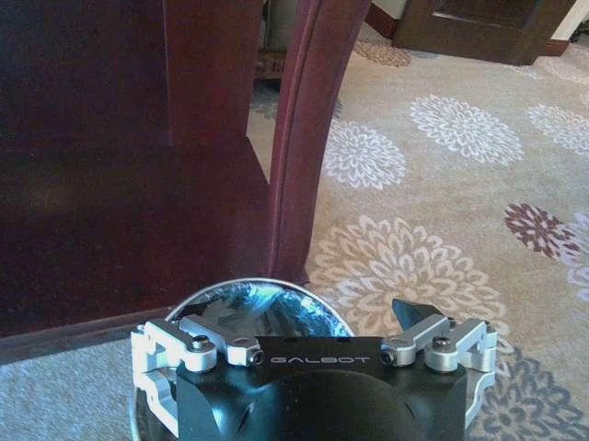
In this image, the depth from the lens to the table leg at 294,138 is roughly 0.473 m.
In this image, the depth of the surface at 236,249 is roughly 0.671 m.
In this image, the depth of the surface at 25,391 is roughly 0.518 m.
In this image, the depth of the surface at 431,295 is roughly 0.772 m.
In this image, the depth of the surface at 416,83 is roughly 1.521 m.
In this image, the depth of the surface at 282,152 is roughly 0.488 m.
